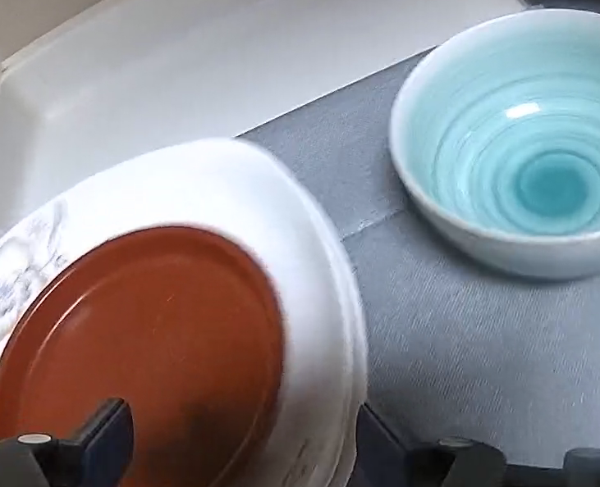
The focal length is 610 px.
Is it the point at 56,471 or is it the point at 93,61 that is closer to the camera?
the point at 56,471

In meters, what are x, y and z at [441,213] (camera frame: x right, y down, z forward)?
(0.048, -0.010, 0.203)

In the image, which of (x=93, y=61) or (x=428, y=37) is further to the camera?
(x=93, y=61)

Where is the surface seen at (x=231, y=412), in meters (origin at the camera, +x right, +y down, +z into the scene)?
(-0.025, 0.062, 0.218)

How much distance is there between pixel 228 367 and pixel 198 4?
11.66 inches

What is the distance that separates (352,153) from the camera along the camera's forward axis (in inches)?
11.66

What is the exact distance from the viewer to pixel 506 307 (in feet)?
0.72

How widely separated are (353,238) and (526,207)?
3.02 inches

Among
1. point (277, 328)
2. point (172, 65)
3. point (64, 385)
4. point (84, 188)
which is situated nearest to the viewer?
point (277, 328)

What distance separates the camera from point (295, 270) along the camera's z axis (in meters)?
0.23

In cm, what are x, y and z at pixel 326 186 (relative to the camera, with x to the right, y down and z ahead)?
(1.3, -2.7, 29.1)

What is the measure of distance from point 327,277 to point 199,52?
0.847ft

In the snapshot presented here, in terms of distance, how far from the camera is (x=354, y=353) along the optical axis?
0.669 ft

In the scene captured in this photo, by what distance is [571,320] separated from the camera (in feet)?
0.68

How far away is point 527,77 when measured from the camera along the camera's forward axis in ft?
0.82

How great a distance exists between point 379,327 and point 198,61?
0.26 meters

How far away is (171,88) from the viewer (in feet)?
1.33

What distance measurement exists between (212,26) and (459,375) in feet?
1.06

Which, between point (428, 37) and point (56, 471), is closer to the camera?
point (56, 471)

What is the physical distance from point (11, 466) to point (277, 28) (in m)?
0.37

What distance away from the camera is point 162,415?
23.0 centimetres

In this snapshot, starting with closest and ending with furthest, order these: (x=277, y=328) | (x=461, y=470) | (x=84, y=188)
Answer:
(x=461, y=470) < (x=277, y=328) < (x=84, y=188)

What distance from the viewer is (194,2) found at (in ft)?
1.36
